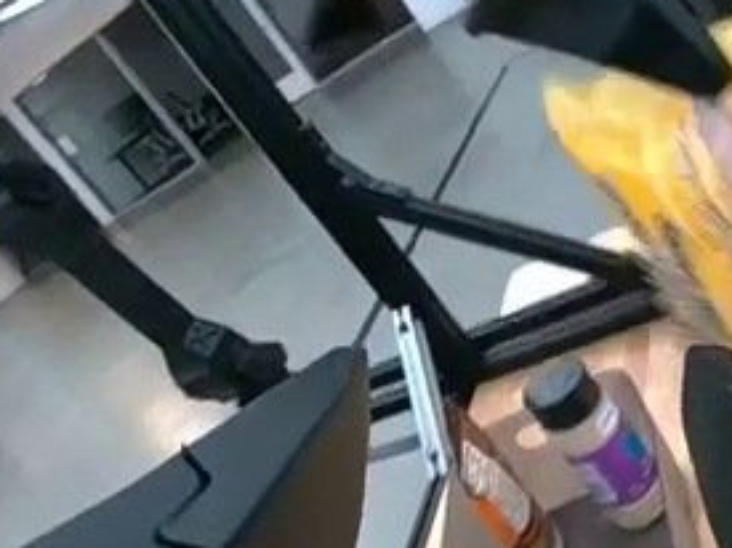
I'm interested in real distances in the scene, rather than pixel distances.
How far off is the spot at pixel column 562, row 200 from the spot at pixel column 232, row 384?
228.8 cm
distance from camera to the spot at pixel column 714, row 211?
24.5 cm
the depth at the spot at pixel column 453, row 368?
80.1 cm
